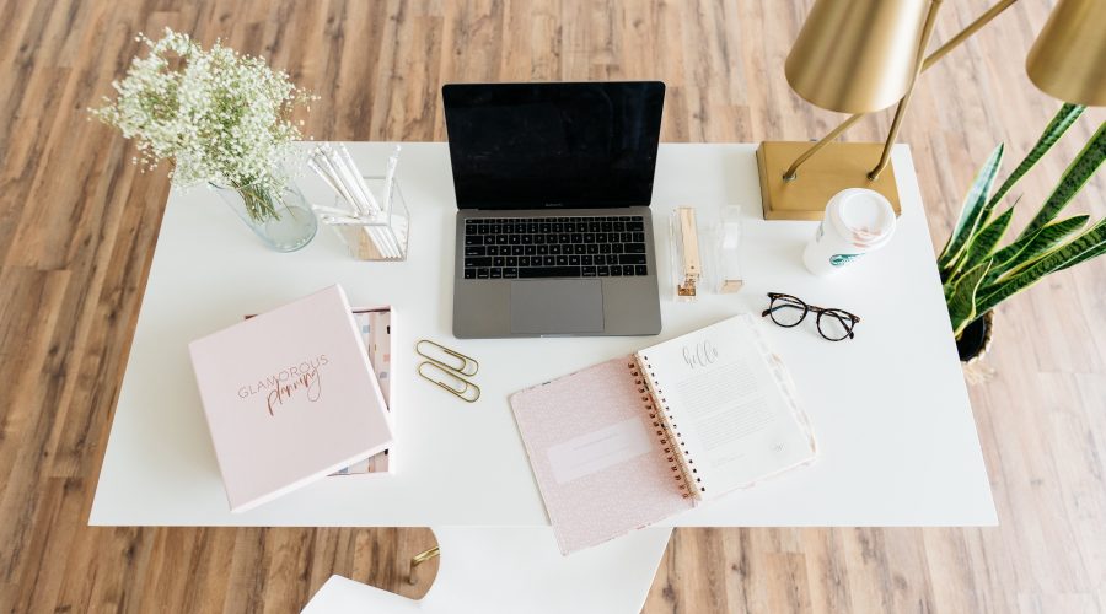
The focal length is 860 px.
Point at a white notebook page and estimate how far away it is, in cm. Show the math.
Position in the image: (726, 405)
Edges: (687, 334), (766, 474)
Size in pixels = sqrt((766 - 687)^2 + (474 - 334)^2) = 161 px
True size: about 22.1 cm
Depth = focal length * true size / size in pixels = 860 * 22.1 / 161 = 118.0 cm
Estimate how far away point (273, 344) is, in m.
1.174
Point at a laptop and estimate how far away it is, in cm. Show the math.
Position in the image: (554, 206)
Edges: (552, 84), (557, 334)
Size in pixels = sqrt((557 - 552)^2 + (334 - 84)^2) = 250 px
True size: about 36.7 cm
Depth = focal length * true size / size in pixels = 860 * 36.7 / 250 = 126.2 cm
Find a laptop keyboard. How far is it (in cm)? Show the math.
Position in the image: (556, 247)
Edges: (465, 247), (644, 247)
Size in pixels = 644 - 465 = 179 px
True size: about 26.9 cm
Depth = focal length * true size / size in pixels = 860 * 26.9 / 179 = 129.2 cm
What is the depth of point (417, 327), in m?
1.257
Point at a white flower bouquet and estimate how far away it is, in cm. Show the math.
Position in the image: (210, 117)
Edges: (127, 73), (289, 161)
Size in pixels = sqrt((289 - 127)^2 + (161 - 73)^2) = 184 px
True size: about 23.1 cm
Depth = focal length * true size / size in pixels = 860 * 23.1 / 184 = 108.0 cm
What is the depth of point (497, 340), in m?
1.253
